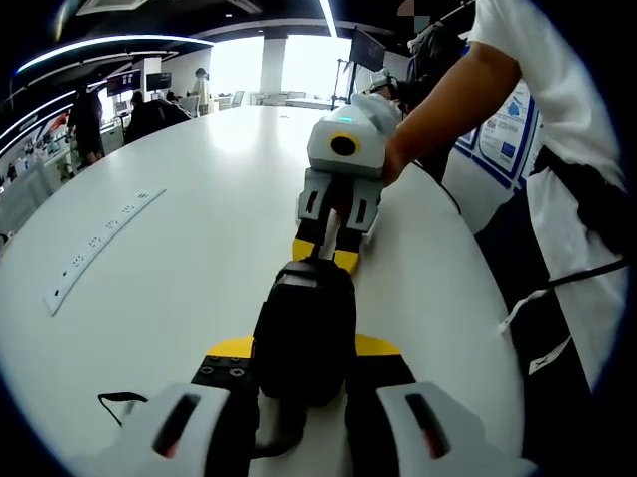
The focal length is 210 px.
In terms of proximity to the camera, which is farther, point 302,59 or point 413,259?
point 302,59

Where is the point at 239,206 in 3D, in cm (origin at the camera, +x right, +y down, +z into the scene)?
(-11.2, -4.5, 28.5)

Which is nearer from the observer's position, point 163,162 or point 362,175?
point 362,175

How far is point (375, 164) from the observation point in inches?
7.37

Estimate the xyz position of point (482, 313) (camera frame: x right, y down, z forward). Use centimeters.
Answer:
(20.2, 9.0, 19.1)

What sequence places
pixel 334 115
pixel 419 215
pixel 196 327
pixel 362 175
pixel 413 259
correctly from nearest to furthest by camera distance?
pixel 196 327 → pixel 334 115 → pixel 362 175 → pixel 413 259 → pixel 419 215

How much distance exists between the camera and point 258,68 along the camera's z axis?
3.899 metres

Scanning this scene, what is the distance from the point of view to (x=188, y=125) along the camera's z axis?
796mm

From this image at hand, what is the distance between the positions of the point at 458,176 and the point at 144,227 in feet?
8.665

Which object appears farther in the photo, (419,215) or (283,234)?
(419,215)

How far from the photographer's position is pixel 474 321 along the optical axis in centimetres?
18.2

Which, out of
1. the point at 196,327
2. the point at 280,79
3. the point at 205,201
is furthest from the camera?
the point at 280,79

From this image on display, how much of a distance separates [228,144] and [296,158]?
22.7cm

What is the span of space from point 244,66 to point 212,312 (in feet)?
19.959

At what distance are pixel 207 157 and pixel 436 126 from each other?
1.562ft

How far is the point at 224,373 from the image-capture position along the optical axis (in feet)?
0.223

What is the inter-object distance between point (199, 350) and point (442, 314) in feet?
0.768

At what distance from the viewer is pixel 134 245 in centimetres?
19.5

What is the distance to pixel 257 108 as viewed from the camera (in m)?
1.359

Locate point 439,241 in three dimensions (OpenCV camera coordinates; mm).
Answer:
(189, 3, 291)

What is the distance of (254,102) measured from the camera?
443.7 cm

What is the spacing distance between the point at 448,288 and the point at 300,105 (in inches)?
136.57

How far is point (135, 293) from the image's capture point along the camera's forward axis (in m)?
0.149
